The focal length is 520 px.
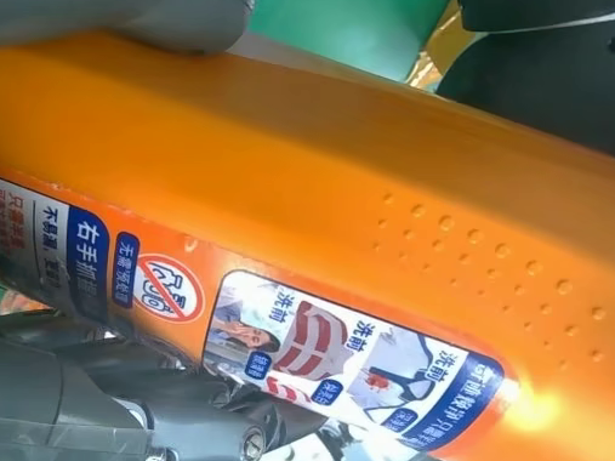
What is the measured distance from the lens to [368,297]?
0.090 meters

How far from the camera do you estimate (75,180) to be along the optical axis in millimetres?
91

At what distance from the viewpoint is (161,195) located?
8.9cm

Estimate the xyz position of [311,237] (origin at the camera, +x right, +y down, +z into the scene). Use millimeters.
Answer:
(0, 1, 89)

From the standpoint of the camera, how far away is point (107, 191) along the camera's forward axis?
0.090 metres

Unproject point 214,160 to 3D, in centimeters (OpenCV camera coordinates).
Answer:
(-1.6, -1.2, 8.9)

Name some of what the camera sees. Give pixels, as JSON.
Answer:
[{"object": "label", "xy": [254, 313]}]

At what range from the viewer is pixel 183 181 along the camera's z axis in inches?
3.51

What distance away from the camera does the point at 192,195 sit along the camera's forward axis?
8.9cm

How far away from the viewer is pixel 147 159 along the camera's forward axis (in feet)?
0.294

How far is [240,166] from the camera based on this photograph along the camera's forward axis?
0.292ft
